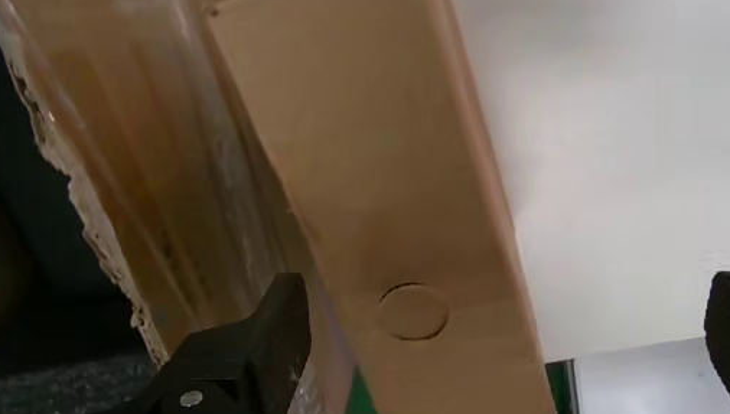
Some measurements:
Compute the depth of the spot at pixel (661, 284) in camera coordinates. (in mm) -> Roughly 442 mm.
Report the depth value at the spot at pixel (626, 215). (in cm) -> I'd estimate 42.2 cm.
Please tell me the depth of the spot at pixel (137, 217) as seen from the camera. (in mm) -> 250 mm or so.
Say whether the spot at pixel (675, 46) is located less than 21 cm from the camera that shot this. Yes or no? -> no
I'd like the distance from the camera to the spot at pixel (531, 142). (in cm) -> Looks like 40.6 cm.
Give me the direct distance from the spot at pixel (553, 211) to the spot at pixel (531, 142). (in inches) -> I'd say 2.1 in.
